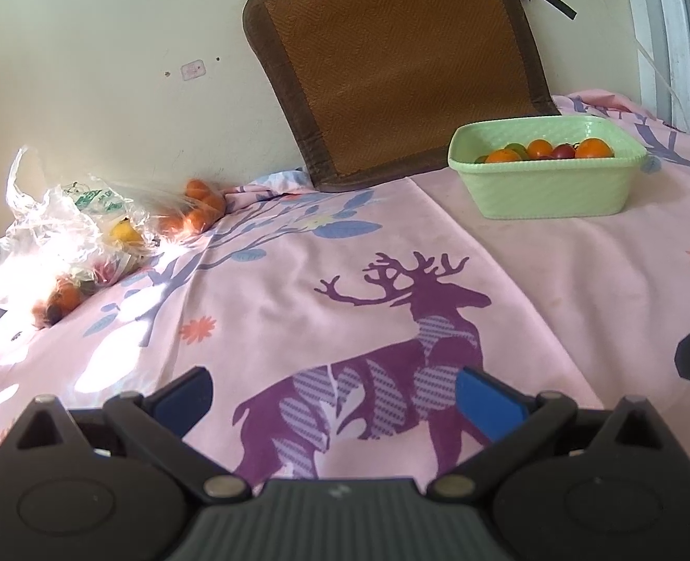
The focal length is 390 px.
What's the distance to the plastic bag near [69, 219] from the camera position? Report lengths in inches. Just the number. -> 15.6
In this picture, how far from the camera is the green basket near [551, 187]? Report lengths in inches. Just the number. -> 10.1
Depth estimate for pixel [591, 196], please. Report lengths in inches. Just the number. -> 9.9
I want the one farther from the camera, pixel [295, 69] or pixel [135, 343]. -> pixel [295, 69]
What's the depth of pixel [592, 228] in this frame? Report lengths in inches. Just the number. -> 9.7
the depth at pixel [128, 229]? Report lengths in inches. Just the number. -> 17.2
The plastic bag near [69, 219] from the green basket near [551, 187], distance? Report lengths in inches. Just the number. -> 20.6
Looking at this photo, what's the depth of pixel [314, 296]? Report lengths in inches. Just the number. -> 10.8
